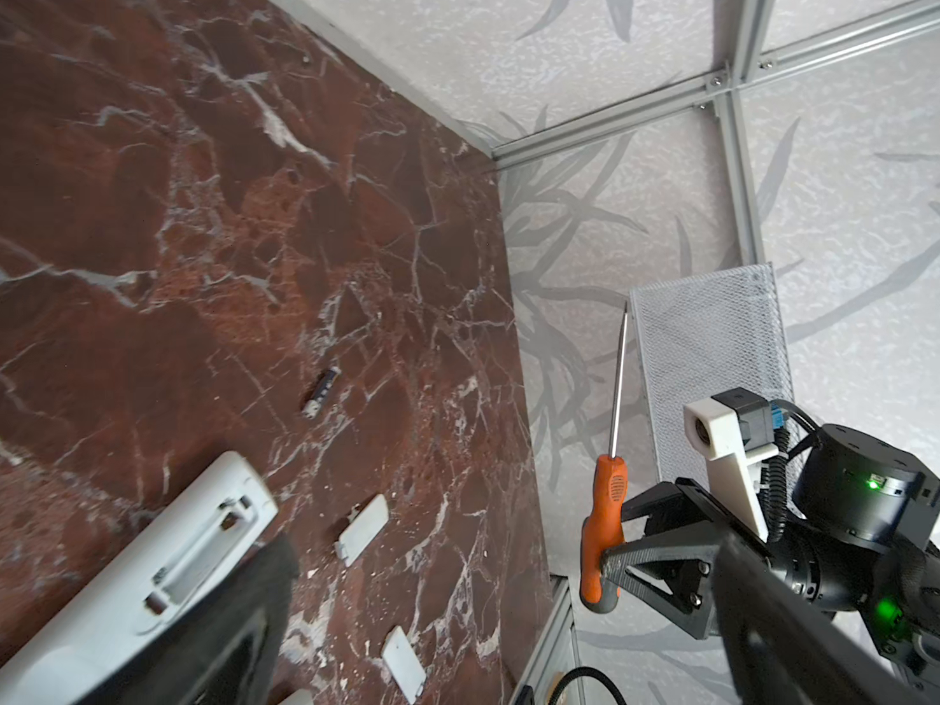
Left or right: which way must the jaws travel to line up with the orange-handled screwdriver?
Should be right.
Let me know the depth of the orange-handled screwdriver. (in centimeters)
28.4 cm.
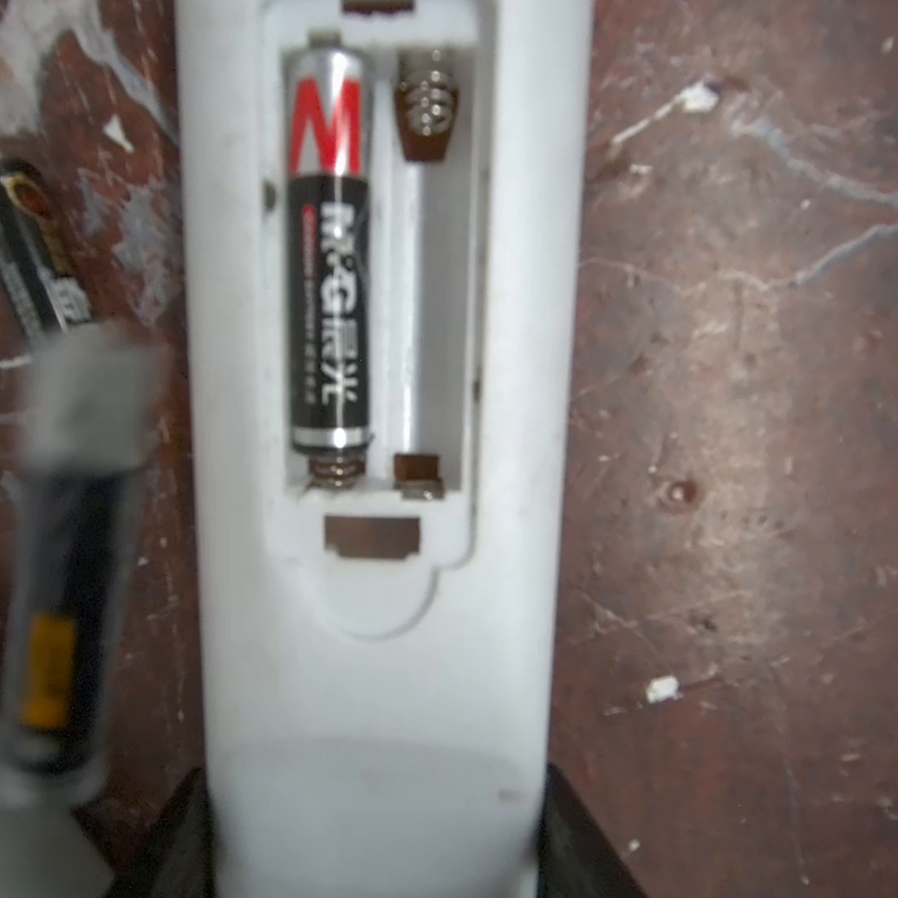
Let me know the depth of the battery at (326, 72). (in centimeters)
6.4 cm.
